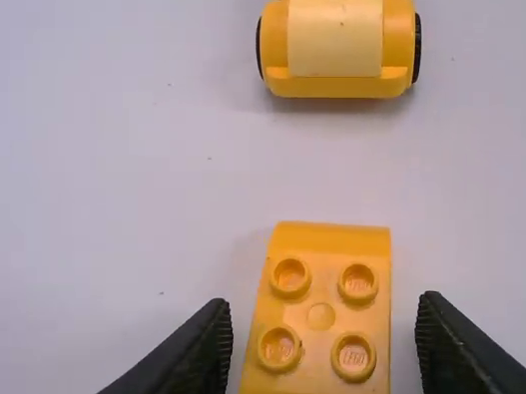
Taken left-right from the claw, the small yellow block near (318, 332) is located 0.001 m left.
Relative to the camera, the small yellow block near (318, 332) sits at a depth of 0.087 m.
